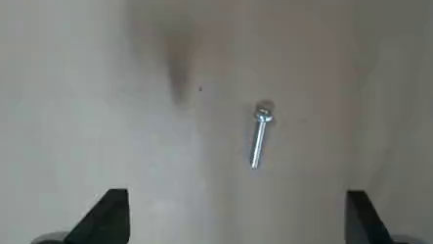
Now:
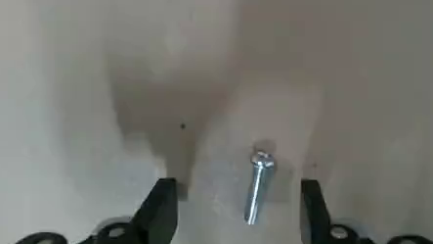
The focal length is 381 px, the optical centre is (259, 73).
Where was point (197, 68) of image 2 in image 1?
[213, 42]
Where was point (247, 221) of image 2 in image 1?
[252, 164]
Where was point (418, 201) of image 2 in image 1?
[387, 149]
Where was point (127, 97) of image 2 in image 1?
[157, 66]
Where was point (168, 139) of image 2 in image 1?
[189, 99]
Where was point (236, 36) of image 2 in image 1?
[243, 17]
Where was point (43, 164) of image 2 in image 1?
[89, 119]
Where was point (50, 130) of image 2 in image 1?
[95, 92]
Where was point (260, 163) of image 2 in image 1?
[262, 117]
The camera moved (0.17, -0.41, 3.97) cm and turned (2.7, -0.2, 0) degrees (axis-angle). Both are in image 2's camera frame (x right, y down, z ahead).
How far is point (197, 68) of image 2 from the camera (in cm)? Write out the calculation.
Same point in image 1: (213, 42)
Lens distortion: small
Corrected for the turn = (213, 42) rotated by (-2.7, 0.2, 0) degrees = (214, 60)
Shift in x = 214 - 197 = 17 px
Pixels from centre = 214 - 259 = -45 px
Depth = (focal length × move right - pixels from centre × move ahead) / shift = (381 × 0.17 - (-45) × 3.97) / 17 = (64.77 - (-178.65)) / 17 = 243.42 / 17 = 14.3 cm
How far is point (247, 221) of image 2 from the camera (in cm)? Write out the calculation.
Same point in image 1: (252, 164)
Lens distortion: small
Corrected for the turn = (252, 164) rotated by (-2.7, 0.2, 0) degrees = (253, 183)
Shift in y = 183 - 221 = -38 px
Pixels from centre = 183 - 73 = 110 px
Depth = (focal length × move down - pixels from centre × move ahead) / shift = (381 × (-0.41) - 110 × 3.97) / (-38) = (-156.21 - 436.7) / (-38) = -592.91 / (-38) = 15.6 cm
